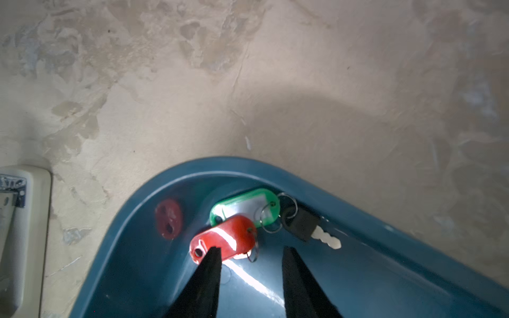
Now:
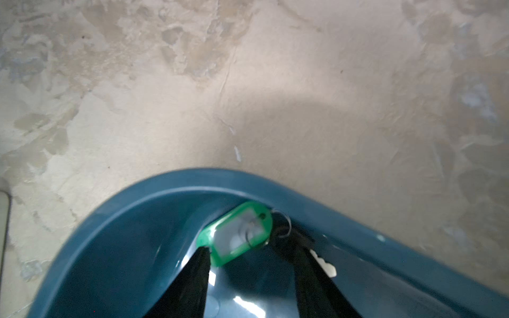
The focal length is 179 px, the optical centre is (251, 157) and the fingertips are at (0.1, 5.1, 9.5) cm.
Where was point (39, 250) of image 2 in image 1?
[78, 220]
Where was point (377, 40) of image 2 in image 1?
[385, 38]
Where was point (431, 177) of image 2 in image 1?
[427, 170]
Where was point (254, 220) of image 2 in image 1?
[264, 206]
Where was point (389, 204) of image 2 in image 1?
[385, 193]
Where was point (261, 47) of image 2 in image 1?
[272, 43]
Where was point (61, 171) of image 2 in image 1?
[93, 153]
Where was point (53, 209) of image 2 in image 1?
[87, 185]
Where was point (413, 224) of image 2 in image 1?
[405, 212]
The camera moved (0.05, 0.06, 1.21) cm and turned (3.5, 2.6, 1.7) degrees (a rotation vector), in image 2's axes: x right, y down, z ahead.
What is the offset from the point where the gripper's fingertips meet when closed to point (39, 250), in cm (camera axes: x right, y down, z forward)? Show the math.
In image 1: (78, 220)
Lens distortion: small
Corrected for the turn = (78, 220) rotated by (-3.5, -2.6, -1.7) degrees = (59, 242)
Shift in x = 59 − 39 = 20 px
Pixels from centre = 59 − 251 = -192 px
Depth = (focal length × move right − pixels from centre × move ahead) / shift = (179 × 0.05 − (-192) × 1.21) / 20 = (8.95 − (-232.32)) / 20 = 241.27 / 20 = 12.1 cm
Right of the camera ≈ -14.4 cm
Down from the camera ≈ 5.9 cm
Offset = (right, down, depth) − fingertips = (-14.4, 5.9, 12.1) − (0.1, 5.1, 9.5) = (-14.5, 0.8, 2.6) cm
Between the fingers? no
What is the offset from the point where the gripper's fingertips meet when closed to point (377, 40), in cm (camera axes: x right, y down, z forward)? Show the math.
In image 1: (385, 38)
Lens distortion: small
Corrected for the turn = (385, 38) rotated by (-3.5, -2.6, -1.7) degrees = (365, 53)
Shift in y = 53 − 40 = 13 px
Pixels from centre = 53 − 157 = -104 px
Depth = (focal length × move down − pixels from centre × move ahead) / shift = (179 × 0.06 − (-104) × 1.21) / 13 = (10.74 − (-125.84)) / 13 = 136.58 / 13 = 10.5 cm
Right of the camera ≈ 7.4 cm
Down from the camera ≈ -6.4 cm
Offset = (right, down, depth) − fingertips = (7.4, -6.4, 10.5) − (0.1, 5.1, 9.5) = (7.3, -11.5, 1.0) cm
Between the fingers? no
